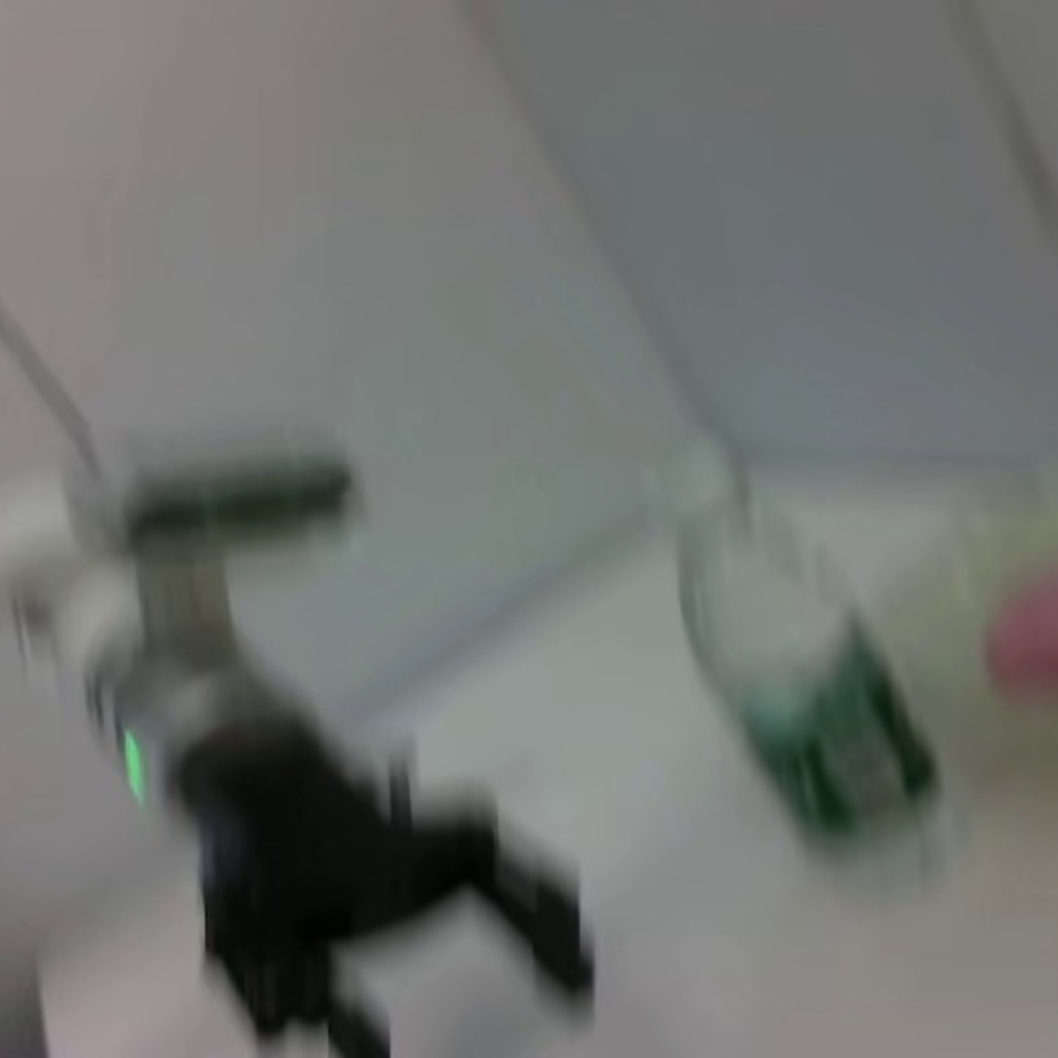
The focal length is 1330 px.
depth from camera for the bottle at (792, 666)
Its depth is about 459 mm.
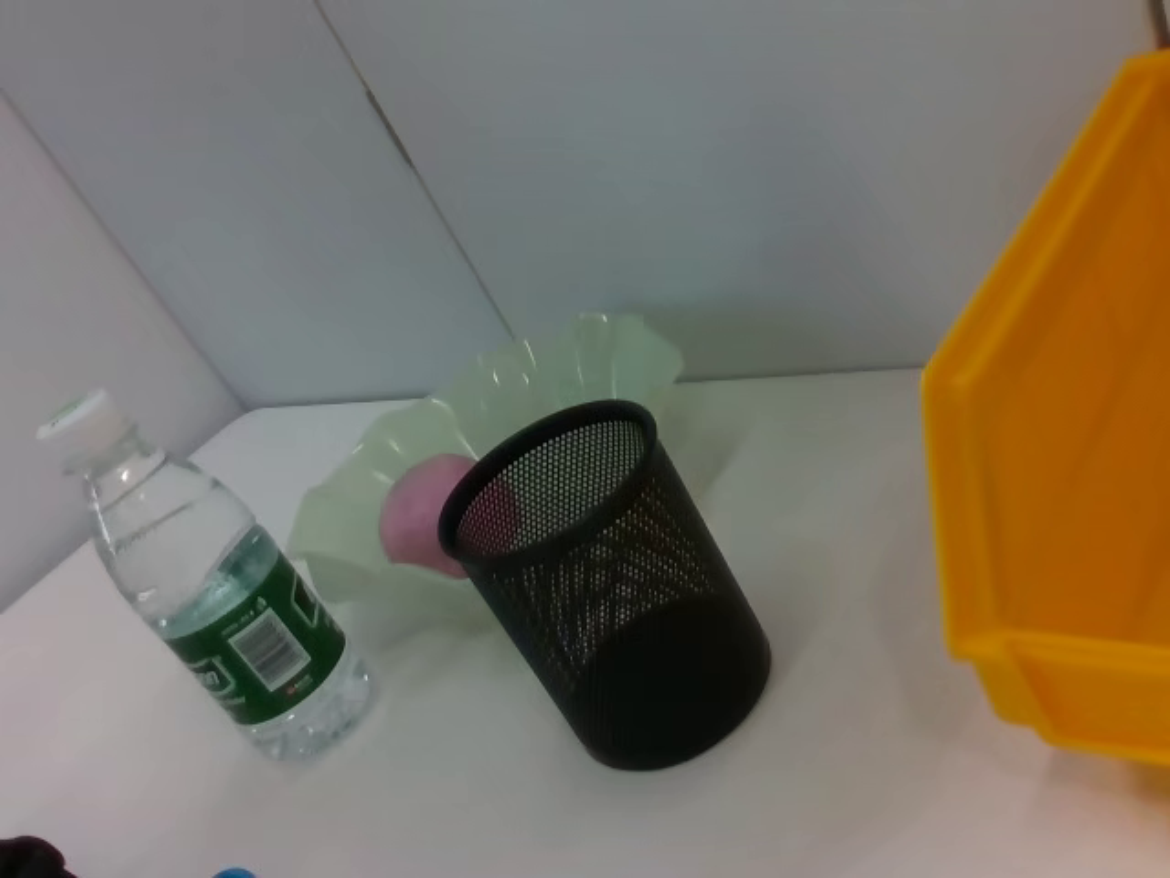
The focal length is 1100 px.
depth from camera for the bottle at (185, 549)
Its depth is about 444 mm.
